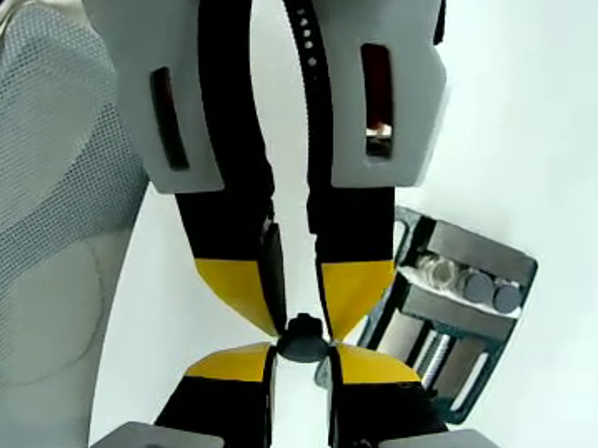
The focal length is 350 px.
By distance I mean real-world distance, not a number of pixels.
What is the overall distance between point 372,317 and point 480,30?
0.831ft

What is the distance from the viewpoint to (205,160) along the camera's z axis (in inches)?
3.21

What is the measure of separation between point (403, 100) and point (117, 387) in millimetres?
353

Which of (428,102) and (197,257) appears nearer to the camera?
(428,102)

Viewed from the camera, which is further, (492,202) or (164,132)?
(492,202)

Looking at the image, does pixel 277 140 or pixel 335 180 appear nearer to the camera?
pixel 335 180

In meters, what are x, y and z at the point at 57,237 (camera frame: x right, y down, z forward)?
(-0.218, 0.019, 0.267)

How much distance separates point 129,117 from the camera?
0.08m

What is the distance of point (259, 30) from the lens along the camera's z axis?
0.862ft

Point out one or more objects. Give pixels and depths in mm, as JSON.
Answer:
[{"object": "vise", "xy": [463, 285], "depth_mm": 200}, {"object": "small dark rubber stopper", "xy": [303, 337], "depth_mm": 123}]

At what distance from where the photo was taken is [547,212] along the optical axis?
239 millimetres

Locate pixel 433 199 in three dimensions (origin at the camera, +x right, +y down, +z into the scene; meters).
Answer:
(0.101, -0.017, 0.251)

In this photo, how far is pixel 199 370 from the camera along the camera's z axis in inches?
3.40

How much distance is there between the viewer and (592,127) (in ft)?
0.76

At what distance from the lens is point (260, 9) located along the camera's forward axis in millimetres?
262

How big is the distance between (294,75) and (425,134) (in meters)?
0.21

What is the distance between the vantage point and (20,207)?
0.22 metres

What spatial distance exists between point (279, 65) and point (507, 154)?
198 millimetres
